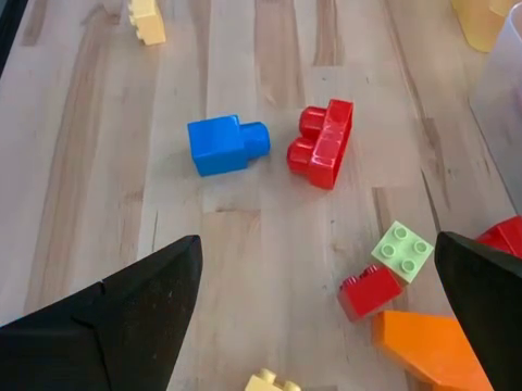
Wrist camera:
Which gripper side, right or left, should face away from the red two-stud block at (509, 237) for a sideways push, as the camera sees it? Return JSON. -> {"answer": "left"}
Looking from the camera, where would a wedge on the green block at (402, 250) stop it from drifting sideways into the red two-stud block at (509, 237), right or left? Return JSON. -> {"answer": "right"}
